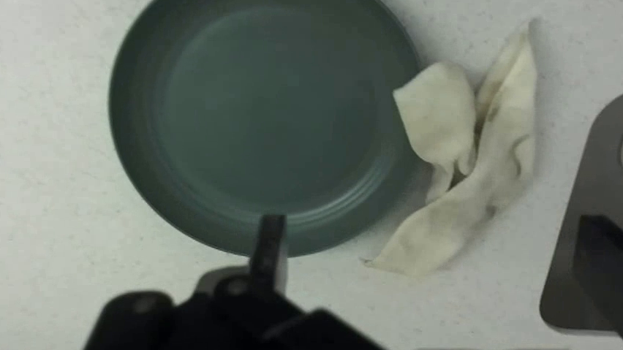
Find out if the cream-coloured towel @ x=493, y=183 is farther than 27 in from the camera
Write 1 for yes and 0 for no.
0
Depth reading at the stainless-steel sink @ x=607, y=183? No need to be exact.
19 in.
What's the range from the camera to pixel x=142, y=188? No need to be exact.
18 in.
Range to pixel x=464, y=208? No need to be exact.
18 in.
